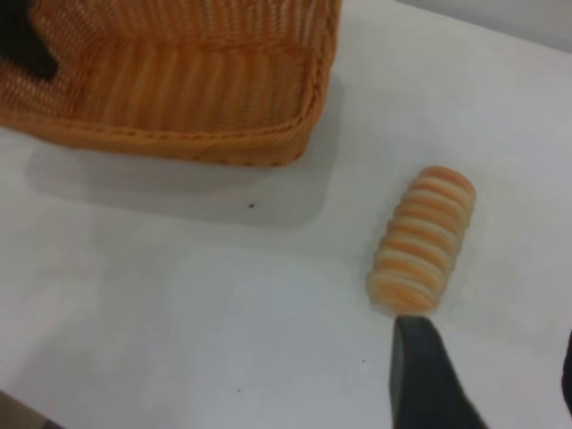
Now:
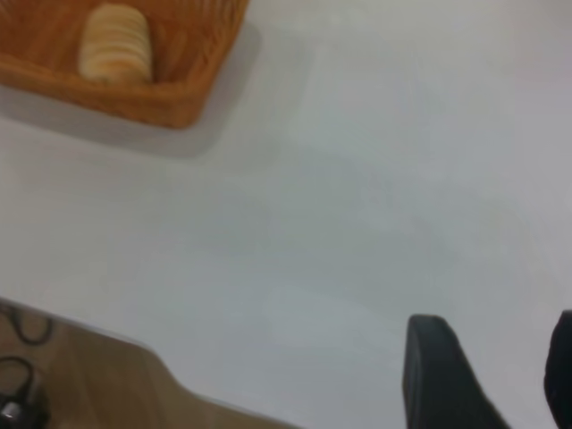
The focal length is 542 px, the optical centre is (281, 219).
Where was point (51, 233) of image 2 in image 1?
[100, 342]
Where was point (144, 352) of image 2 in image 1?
out of view
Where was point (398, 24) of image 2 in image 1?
[506, 128]
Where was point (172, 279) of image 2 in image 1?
[217, 416]
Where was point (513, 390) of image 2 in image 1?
out of view
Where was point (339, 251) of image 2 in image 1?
hidden
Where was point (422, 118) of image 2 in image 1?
[525, 248]
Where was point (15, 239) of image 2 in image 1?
[63, 344]
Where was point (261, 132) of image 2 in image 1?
[335, 246]
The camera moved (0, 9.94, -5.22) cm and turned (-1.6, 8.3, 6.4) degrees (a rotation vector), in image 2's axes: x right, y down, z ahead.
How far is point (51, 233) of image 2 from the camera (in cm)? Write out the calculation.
In image 1: (100, 342)
Lens distortion: small
With the camera's turn undone = (100, 342) rotated by (1.6, -8.3, -6.4) degrees = (25, 358)
Parallax in y = 358 - 233 = 125 px
Pixels from centre = 358 - 219 = 139 px
Depth = (focal length · move down - pixels from centre · move ahead) / parallax = (542 · 9.94 - 139 · (-5.22)) / 125 = (5387.48 - (-725.58)) / 125 = 6113.06 / 125 = 48.9 cm
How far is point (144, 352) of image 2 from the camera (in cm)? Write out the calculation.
In image 1: out of view, so can't triangulate
Estimated depth ≈ 44.7 cm
